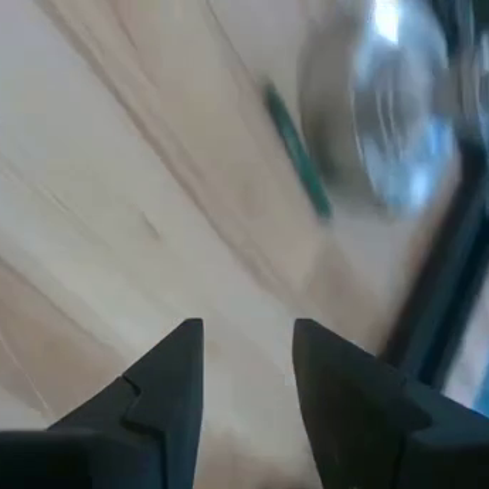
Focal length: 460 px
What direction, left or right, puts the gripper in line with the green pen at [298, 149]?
right
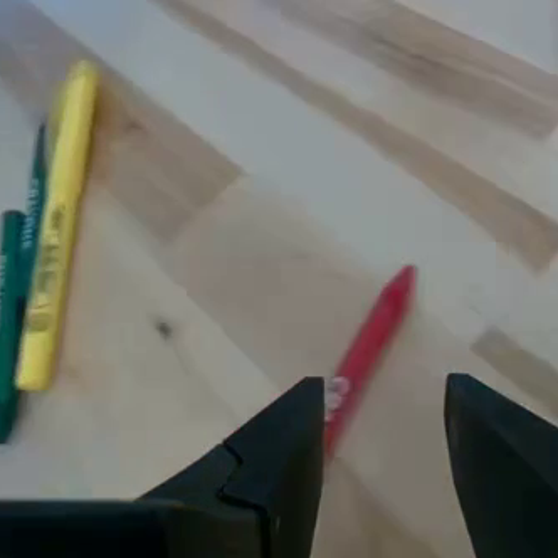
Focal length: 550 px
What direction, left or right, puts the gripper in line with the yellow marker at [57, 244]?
left
